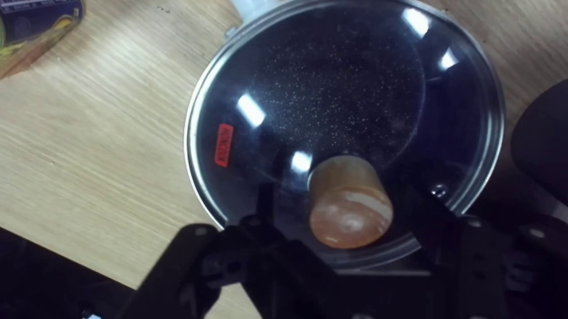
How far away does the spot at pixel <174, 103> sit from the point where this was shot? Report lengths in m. 0.258m
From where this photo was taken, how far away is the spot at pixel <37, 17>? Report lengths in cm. 17.7cm
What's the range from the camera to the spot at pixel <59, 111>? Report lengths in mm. 262mm
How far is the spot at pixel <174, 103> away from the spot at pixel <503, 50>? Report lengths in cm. 24.8cm
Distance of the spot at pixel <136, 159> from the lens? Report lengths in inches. 11.2in
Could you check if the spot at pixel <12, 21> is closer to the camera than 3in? No
